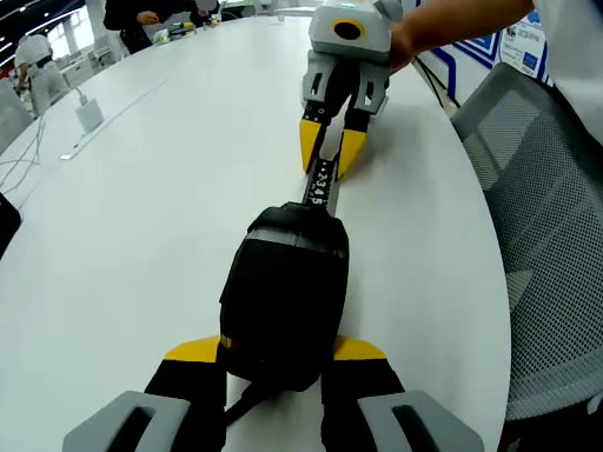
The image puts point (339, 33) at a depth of 16.8 centimetres.
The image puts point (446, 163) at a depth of 26.7 centimetres.
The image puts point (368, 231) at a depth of 19.7 centimetres.
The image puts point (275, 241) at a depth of 8.2 centimetres.
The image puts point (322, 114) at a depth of 22.2 centimetres.
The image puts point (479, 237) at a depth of 20.0 centimetres.
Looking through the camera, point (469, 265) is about 18.1 centimetres away.
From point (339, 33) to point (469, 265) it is 23.1 centimetres.
